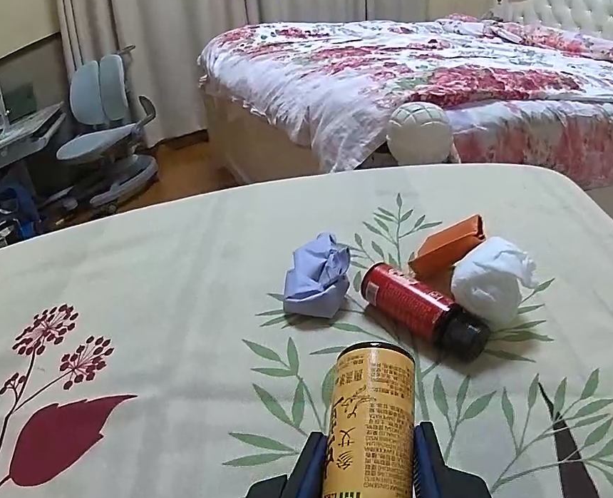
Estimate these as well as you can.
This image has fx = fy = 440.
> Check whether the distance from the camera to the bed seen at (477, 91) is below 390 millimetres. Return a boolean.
false
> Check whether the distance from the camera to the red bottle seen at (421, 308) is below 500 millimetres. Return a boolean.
true
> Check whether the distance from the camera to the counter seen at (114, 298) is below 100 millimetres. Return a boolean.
false
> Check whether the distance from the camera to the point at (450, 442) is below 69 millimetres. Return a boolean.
false
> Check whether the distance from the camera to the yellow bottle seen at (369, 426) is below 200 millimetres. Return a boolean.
true
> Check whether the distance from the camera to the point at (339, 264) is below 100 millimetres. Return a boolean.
false
